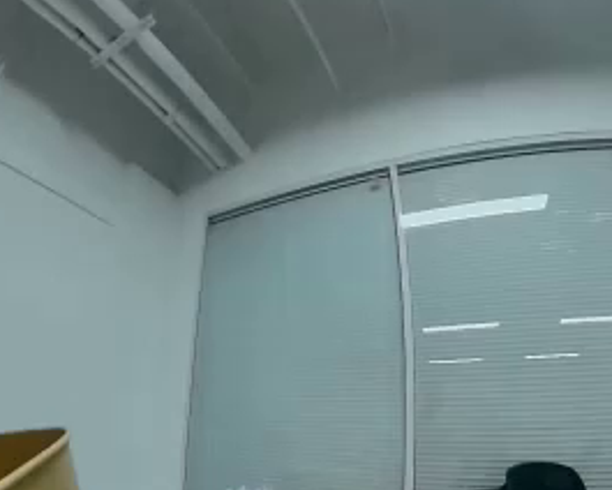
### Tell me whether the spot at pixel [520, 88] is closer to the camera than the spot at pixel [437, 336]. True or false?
False.

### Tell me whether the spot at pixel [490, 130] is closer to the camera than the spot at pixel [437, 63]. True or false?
True.

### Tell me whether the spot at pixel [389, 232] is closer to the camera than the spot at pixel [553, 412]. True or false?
False.

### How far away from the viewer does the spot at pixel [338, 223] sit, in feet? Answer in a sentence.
The estimated depth of the spot at pixel [338, 223] from the camera is 5.5 ft.

